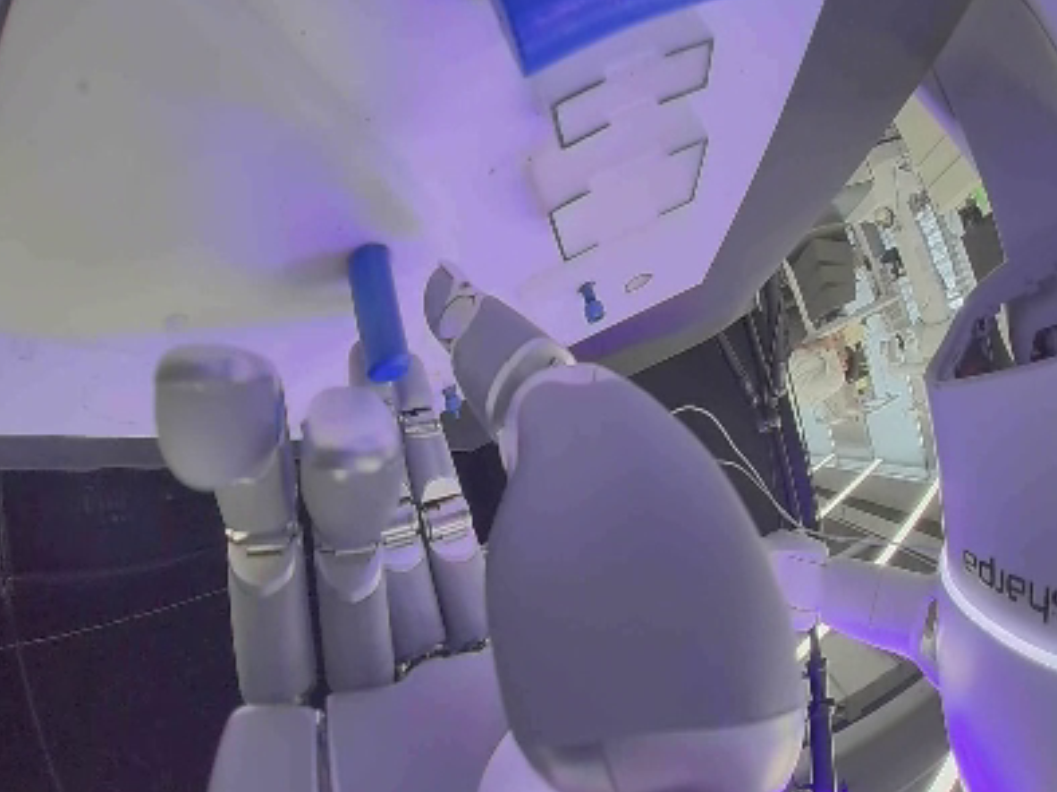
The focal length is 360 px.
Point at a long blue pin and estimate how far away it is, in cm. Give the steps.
Position in the image: (371, 280)
Opposite edges: (364, 245), (390, 379)
Span in the image = √((390 - 364)² + (379 - 245)²) = 136 px
Real span ≈ 4.3 cm
Distance from the camera = focal length · real span / span in the image = 360 · 4.3 / 136 = 11.4 cm
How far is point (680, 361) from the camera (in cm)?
72.5
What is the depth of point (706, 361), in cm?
71.8
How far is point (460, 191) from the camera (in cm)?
12.4
